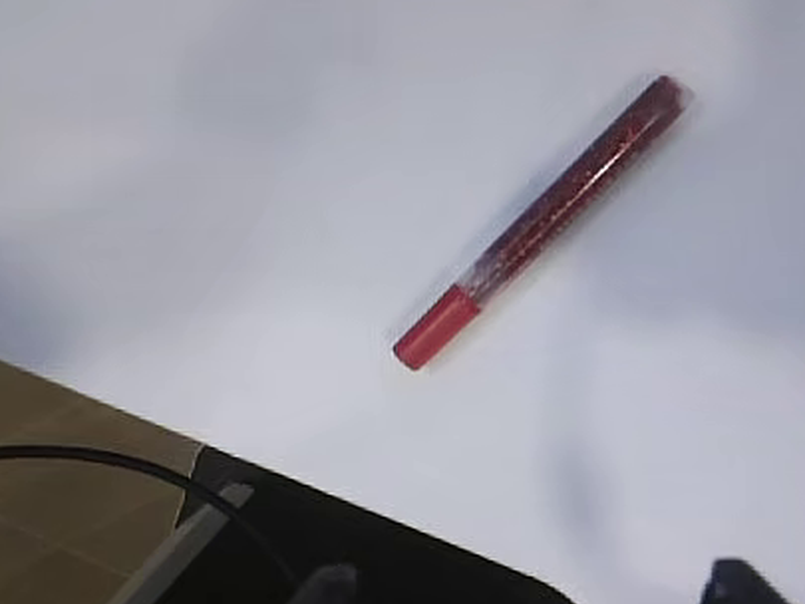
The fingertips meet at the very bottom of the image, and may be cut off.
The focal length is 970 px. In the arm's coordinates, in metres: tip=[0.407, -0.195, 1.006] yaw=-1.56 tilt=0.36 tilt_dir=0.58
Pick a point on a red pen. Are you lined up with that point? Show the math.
Red pen: at (537, 219)
Spot straight below the gripper: (639, 382)
Gap right in the image ≈ -0.035 m
Gap up in the image ≈ 0.055 m
Image right, in the arm's axes = (cos(yaw), sin(yaw)) = (cos(-1.56), sin(-1.56)) = (0.011, -1.000)
Image up, in the arm's axes = (-sin(yaw), cos(yaw)) = (1.000, 0.011)
Move = gap right × image right + gap up × image up = -0.035 × (0.011, -1.000) + 0.055 × (1.000, 0.011) = (0.055, 0.036) m
Goal = tip + move = (0.407, -0.195) + (0.055, 0.036) = (0.462, -0.159) m
Length of the move = √(0.055² + 0.036²) = 0.066 m
Lined up (within 0.02 m)? 0.066 ≥ 0.02, so no
